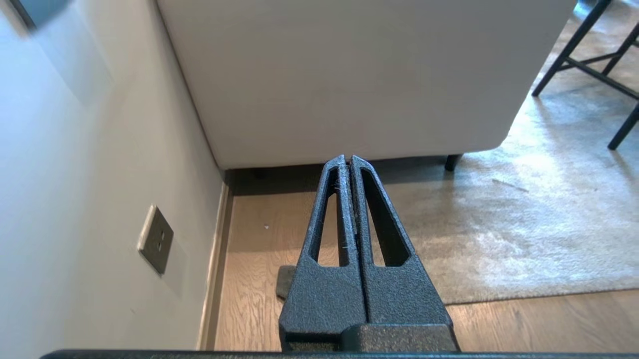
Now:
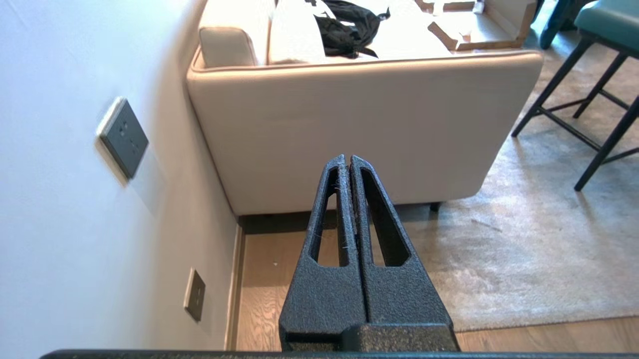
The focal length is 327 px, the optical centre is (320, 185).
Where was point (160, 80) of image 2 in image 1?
out of view
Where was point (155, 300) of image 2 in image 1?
[78, 217]
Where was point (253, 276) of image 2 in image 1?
[241, 241]
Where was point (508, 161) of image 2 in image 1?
[531, 121]
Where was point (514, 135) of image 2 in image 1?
[535, 94]
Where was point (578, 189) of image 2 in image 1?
[612, 148]
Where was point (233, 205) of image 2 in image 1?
[217, 157]
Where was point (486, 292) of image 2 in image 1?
[514, 257]
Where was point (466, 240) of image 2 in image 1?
[487, 201]
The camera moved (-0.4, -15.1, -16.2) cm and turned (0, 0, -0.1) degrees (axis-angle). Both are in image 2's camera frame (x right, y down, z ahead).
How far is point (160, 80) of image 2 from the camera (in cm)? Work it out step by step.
In image 1: out of view, so can't triangulate
Depth by eye ≈ 60.1 cm
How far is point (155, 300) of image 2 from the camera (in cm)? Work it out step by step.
In image 1: (78, 217)
Lens distortion: small
With the camera's turn undone = (78, 217) rotated by (0, 0, 0.1) degrees = (78, 217)
Shift in y = 217 − 300 = -83 px
Pixels from centre = 217 − 185 = 32 px
Depth = (focal length × move down − pixels from centre × move ahead) / shift = (327 × (-15.1) − 32 × (-16.2)) / (-83) = (-4937.7 − (-518.4)) / (-83) = -4419.3 / (-83) = 53.2 cm
